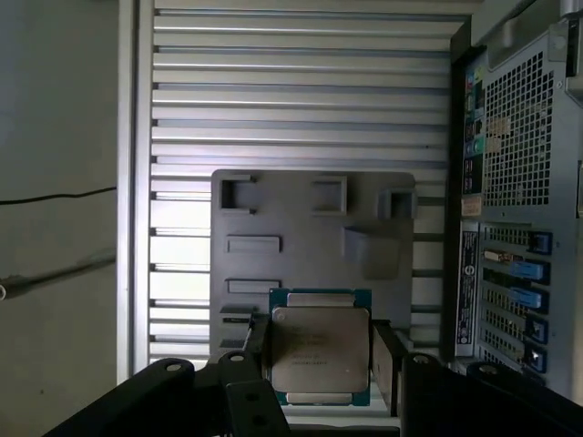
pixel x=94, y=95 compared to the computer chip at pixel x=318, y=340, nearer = the computer chip at pixel x=318, y=340
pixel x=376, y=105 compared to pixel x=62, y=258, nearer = pixel x=376, y=105
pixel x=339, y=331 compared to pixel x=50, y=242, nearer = pixel x=339, y=331
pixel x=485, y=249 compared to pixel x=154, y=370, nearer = pixel x=154, y=370
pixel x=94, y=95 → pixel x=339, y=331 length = 53.6 inches
